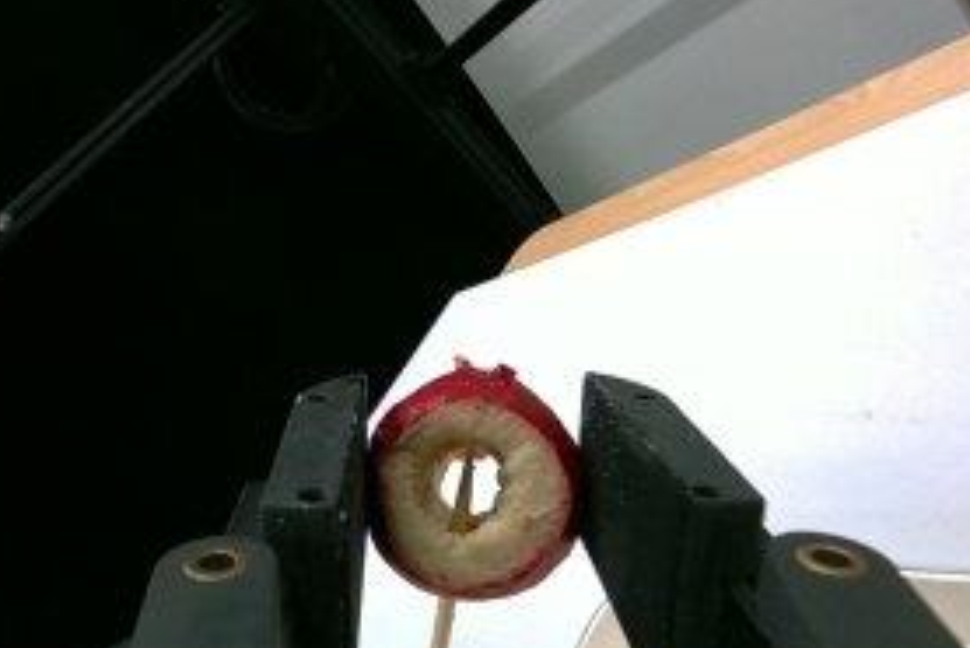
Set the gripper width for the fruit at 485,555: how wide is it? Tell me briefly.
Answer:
The fruit at 485,555: about 2.3 cm.
